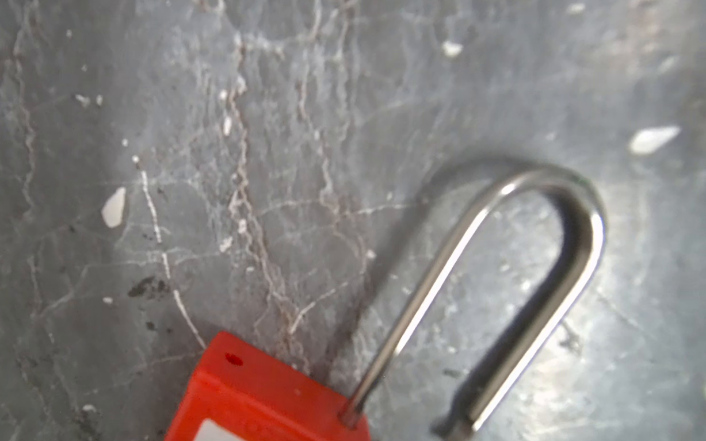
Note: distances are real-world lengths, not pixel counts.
The distance separating the spot at x=78, y=2 and the spot at x=233, y=14 is roughly 3.3 cm.
In this image, the depth of the spot at x=488, y=54 is roughly 8.2 cm.
Taking depth into account, the spot at x=659, y=292 and the spot at x=533, y=237 are 2.5 cm apart.
The distance from the camera to the spot at x=233, y=14 is 7.7 cm.
The camera sees the spot at x=533, y=237 at a depth of 8.8 cm.
The image puts the spot at x=198, y=27 at a depth of 7.6 cm.
The distance between the lens and the spot at x=196, y=332 is 8.5 cm.
In camera coordinates, the spot at x=78, y=2 has a depth of 7.3 cm.
